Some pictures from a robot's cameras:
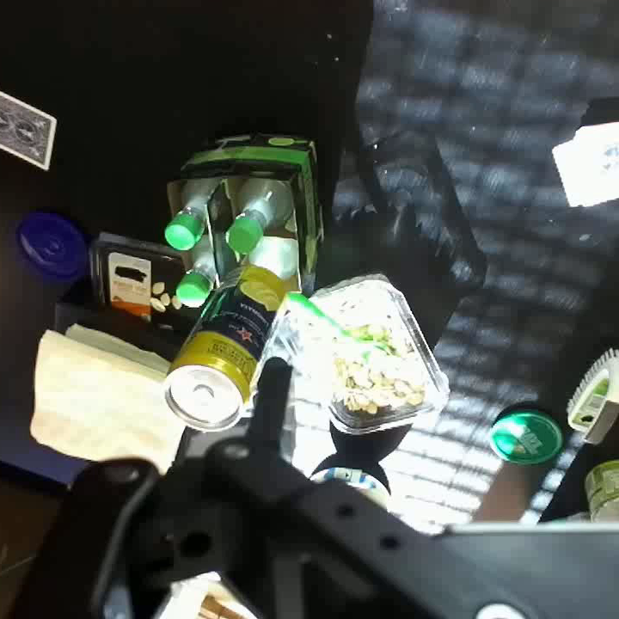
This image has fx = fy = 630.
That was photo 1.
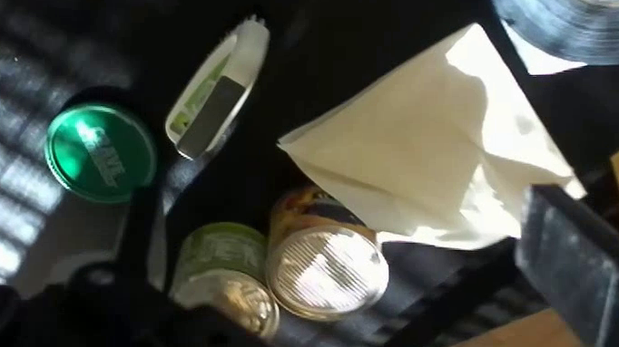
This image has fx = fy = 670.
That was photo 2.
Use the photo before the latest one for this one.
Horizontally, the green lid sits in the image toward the right.
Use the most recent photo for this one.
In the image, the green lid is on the left.
